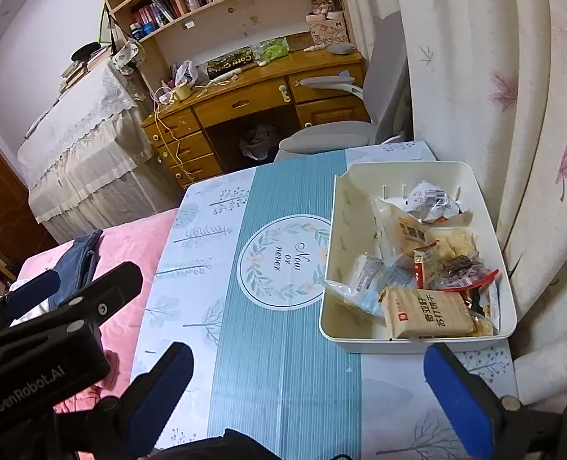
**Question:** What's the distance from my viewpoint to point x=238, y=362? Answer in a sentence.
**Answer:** Measured from the camera, point x=238, y=362 is 0.386 m away.

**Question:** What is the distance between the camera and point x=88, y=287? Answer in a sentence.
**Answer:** Point x=88, y=287 sits 0.097 m from the camera.

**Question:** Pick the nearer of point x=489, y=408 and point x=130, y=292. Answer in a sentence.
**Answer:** Depth-wise, of point x=489, y=408 and point x=130, y=292, the nearer is point x=489, y=408.

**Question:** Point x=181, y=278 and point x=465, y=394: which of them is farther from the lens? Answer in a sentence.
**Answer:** Depth comparison of point x=181, y=278 and point x=465, y=394: the farther is point x=181, y=278.

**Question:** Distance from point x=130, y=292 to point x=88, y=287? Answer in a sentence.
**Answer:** The direct distance between point x=88, y=287 and point x=130, y=292 works out to 0.024 m.

